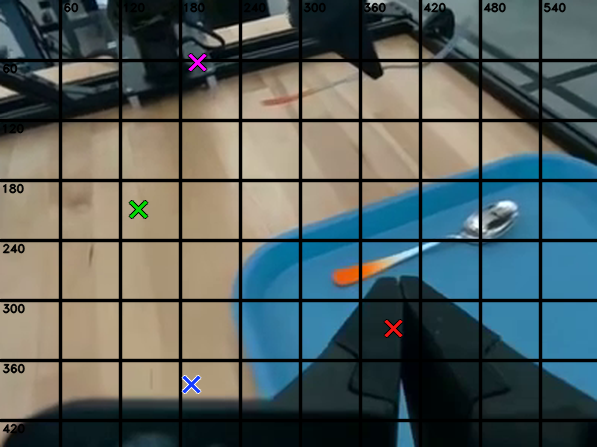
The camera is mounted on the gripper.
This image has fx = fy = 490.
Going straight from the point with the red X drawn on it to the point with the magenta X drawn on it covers sixty-nine centimetres.
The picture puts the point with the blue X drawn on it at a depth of thirty-six centimetres.
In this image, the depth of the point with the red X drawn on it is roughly eight centimetres.
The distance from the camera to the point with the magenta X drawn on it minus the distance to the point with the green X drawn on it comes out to eighteen centimetres.
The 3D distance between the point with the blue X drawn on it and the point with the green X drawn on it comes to twenty-three centimetres.
